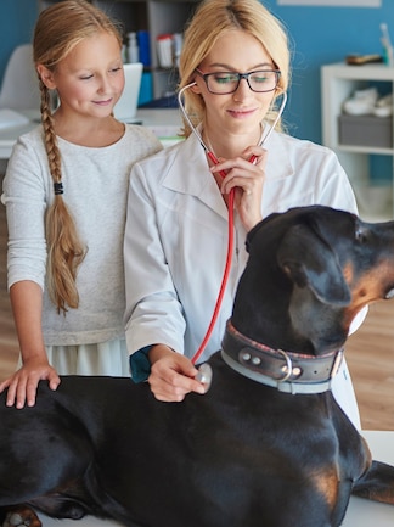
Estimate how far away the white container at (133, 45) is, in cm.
594.1
